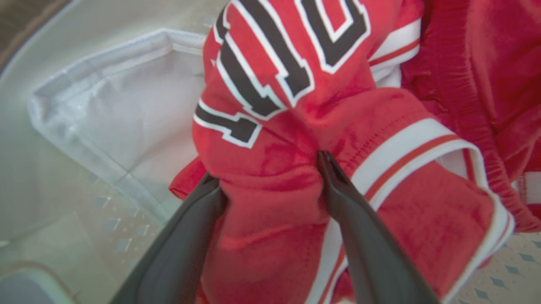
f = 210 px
Operator: distance from the spot at pixel (424, 15) to the spot at pixel (225, 135), in centimeters? Digits only.
Robot: 11.6
Operator: Work out how far the spot at pixel (225, 135) is from the camera's viewpoint. Report lengths in centimeters. Digits only.
Robot: 8.1
Operator: How far apart are the spot at pixel (346, 60) and the spot at pixel (392, 150) in real space, point to point, in centimeters? Digits only.
Robot: 4.5
Operator: What's the straight distance from the spot at pixel (204, 241) over to the spot at pixel (421, 21), in centimeters? Digits only.
Robot: 14.3
Operator: Could you estimate how far the spot at pixel (392, 150) is from the camera, in centimeters? Digits only.
Robot: 9.1
